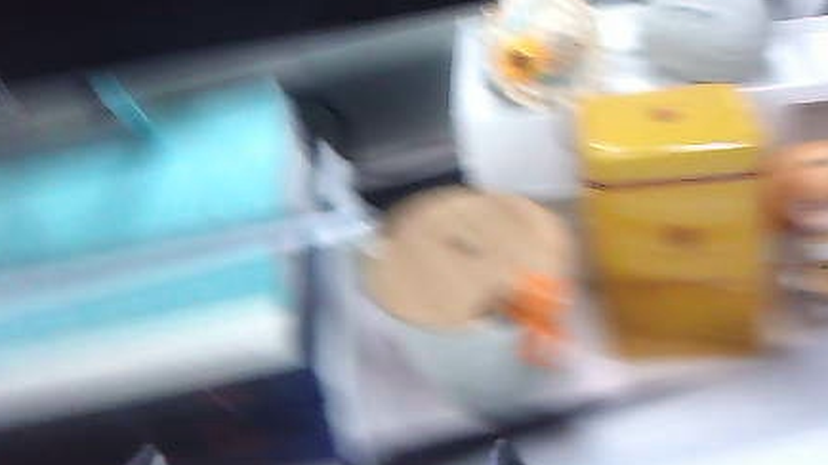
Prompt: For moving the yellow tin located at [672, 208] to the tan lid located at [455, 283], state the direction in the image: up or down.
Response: Down

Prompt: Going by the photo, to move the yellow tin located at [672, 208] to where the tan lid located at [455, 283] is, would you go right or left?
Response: Left

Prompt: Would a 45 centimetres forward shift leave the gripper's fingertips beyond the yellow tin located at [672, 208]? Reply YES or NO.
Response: YES

